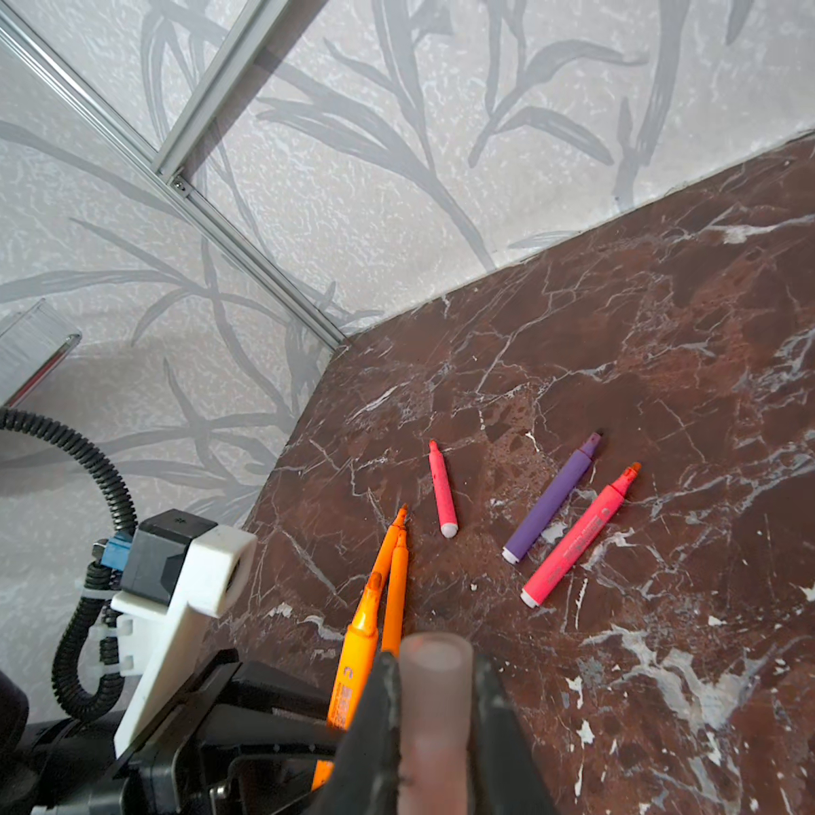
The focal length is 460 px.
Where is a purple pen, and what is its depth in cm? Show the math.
Location: (568, 477)
Opposite edges: (507, 560), (599, 434)
Span in the image = sqrt((599 - 507)**2 + (560 - 434)**2) = 156 px
Actual span ~ 11.8 cm
Depth = focal length * actual span / span in the image = 460 * 11.8 / 156 = 34.8 cm
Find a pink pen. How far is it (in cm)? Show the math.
Location: (559, 562)
Opposite edges: (525, 602), (640, 465)
Span in the image = sqrt((640 - 525)**2 + (602 - 465)**2) = 179 px
Actual span ~ 12.3 cm
Depth = focal length * actual span / span in the image = 460 * 12.3 / 179 = 31.6 cm
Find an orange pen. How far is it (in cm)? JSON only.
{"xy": [360, 635], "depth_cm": 37.6}
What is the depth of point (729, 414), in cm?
31.6
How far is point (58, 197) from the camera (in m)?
0.665
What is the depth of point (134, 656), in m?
0.202
